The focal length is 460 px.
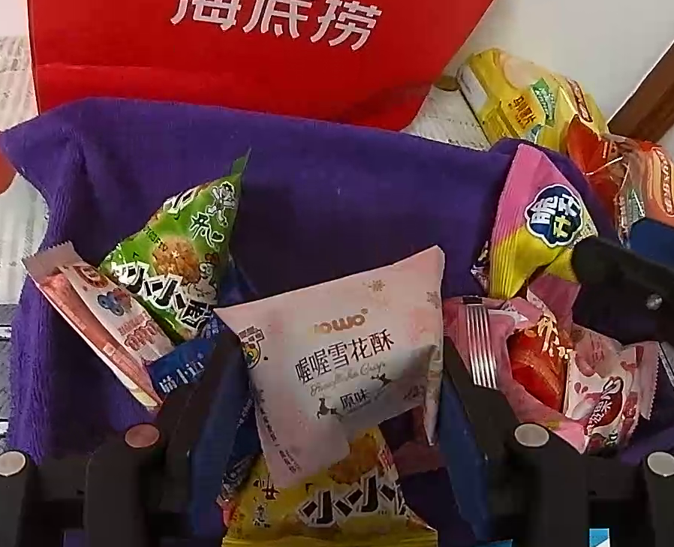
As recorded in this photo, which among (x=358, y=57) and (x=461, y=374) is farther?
(x=358, y=57)

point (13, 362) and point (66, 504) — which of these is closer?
point (66, 504)

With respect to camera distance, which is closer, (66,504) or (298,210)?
(66,504)

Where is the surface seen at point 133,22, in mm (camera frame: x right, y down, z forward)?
(-89, -107, 164)

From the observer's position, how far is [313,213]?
237 mm

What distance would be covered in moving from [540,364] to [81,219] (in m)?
0.211

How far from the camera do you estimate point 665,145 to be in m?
0.535

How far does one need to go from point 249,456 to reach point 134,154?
5.58 inches

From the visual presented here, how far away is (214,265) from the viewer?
153 millimetres

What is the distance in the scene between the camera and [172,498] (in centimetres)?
6.8

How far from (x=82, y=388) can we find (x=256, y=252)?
0.105 meters

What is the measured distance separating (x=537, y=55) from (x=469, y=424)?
461 mm

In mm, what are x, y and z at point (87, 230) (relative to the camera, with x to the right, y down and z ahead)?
(-102, -16, 168)

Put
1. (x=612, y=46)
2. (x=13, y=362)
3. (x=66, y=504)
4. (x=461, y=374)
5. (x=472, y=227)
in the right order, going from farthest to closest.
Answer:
(x=612, y=46) → (x=472, y=227) → (x=13, y=362) → (x=461, y=374) → (x=66, y=504)

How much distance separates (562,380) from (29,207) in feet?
0.890

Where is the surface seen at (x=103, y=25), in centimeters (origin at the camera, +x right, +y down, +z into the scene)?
(-10.2, -10.5, 16.1)

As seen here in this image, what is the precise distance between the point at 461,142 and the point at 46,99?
0.956ft

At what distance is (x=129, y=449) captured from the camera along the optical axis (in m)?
0.073

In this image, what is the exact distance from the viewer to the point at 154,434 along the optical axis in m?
0.078

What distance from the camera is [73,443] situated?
0.122 meters

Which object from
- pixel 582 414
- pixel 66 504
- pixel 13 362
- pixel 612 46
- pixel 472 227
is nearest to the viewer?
pixel 66 504

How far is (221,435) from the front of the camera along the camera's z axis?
9.0 cm

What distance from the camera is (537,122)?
1.046 feet
